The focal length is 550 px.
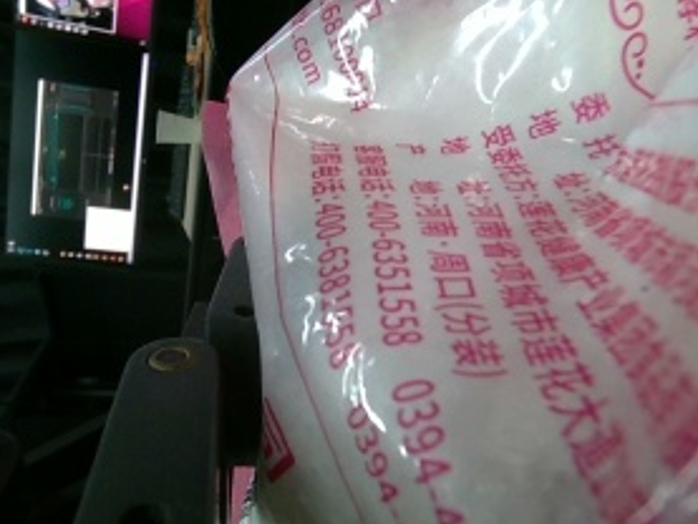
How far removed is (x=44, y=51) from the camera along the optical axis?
1468 millimetres

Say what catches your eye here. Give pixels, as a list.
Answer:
- bag [573,285]

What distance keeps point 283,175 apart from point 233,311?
2.7 cm

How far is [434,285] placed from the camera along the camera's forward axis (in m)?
0.079

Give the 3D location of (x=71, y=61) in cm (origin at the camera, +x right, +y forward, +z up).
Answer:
(-76.9, 148.6, 55.6)

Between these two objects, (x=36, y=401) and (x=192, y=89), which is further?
(x=36, y=401)

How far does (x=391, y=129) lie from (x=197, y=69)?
131.8cm

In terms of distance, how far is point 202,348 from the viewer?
0.078 metres

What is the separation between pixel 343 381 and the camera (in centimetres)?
7.1

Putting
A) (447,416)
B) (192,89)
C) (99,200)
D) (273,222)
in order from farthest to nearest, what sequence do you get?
1. (99,200)
2. (192,89)
3. (273,222)
4. (447,416)

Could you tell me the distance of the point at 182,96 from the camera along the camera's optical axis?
1.510 meters

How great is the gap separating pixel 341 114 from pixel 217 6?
3.722 feet

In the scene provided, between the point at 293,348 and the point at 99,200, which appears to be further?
the point at 99,200

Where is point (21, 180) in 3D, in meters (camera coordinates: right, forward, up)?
(-0.925, 1.498, 0.231)

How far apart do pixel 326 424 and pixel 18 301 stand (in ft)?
6.354

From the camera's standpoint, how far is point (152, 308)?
172.3cm

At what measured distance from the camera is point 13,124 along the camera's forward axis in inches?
58.11

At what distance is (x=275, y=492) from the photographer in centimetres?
7.4
